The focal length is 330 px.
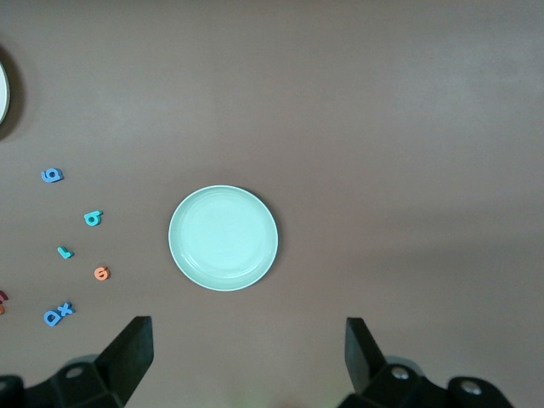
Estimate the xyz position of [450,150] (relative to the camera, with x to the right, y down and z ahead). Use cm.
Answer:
(31.1, -9.7, 57.5)

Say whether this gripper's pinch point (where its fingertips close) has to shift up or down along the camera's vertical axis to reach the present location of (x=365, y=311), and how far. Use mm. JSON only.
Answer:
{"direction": "down", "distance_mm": 145}

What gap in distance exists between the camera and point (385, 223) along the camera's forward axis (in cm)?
60.2

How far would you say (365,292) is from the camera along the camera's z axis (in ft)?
2.055

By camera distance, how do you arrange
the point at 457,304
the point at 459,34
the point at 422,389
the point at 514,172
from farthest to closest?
the point at 457,304 → the point at 514,172 → the point at 459,34 → the point at 422,389

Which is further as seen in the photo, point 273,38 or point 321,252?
point 321,252

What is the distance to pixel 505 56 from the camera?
54.5 centimetres

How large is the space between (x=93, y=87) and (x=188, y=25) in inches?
7.90

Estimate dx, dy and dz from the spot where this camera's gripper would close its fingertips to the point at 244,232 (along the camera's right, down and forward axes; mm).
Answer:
(-44, -10, 445)

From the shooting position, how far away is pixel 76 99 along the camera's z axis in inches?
23.00

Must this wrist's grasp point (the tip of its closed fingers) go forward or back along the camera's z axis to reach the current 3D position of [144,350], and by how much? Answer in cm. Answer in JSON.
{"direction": "back", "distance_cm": 2.1}

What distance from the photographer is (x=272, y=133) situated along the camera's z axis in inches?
22.89

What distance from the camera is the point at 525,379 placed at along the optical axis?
64.3 centimetres

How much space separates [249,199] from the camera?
0.588 meters

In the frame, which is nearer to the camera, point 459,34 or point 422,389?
point 422,389

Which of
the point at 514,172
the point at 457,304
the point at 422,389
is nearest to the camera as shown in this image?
the point at 422,389

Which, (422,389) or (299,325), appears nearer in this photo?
(422,389)

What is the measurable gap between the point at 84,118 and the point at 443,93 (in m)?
0.634

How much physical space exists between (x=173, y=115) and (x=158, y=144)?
0.198 feet

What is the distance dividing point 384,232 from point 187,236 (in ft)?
1.198

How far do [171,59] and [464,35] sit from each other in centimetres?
49.6

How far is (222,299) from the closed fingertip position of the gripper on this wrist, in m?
0.501

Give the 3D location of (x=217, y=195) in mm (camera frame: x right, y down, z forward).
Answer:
(-103, -17, 596)

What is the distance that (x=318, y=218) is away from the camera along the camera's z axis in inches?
23.81

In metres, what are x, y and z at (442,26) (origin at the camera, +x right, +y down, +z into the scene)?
(0.280, -0.297, 0.541)

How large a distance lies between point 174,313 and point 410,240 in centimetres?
47.6

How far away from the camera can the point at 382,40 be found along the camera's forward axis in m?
0.548
